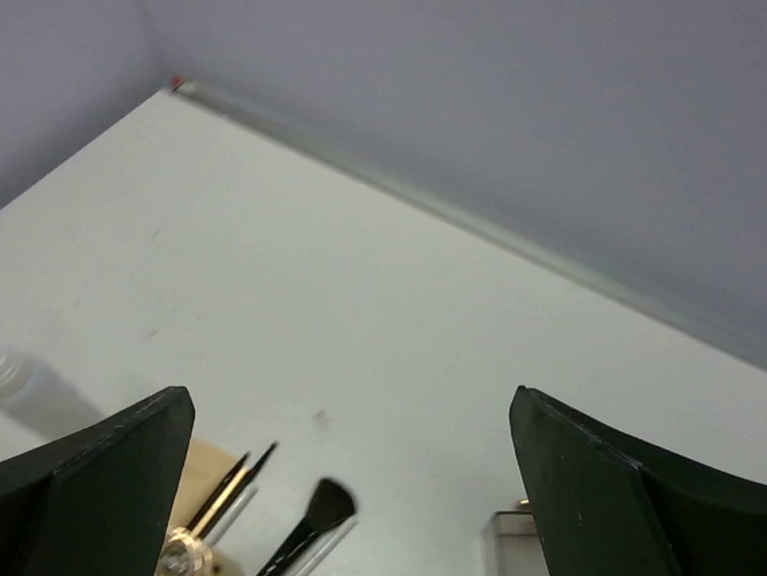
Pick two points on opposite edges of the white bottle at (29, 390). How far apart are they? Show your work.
True size ≈ 4.5 cm
Edges: (10, 417), (48, 366)
Size in the image = sqrt((48 - 10)^2 + (417 - 366)^2) = 64 px
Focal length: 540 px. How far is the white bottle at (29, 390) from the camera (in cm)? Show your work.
Depth = focal length * true size / size in the image = 540 * 4.5 / 64 = 38.0 cm
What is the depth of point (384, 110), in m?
0.56
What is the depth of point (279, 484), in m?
0.45
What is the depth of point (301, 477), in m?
0.45
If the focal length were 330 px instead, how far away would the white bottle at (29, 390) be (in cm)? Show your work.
Depth = focal length * true size / size in the image = 330 * 4.5 / 64 = 23.2 cm
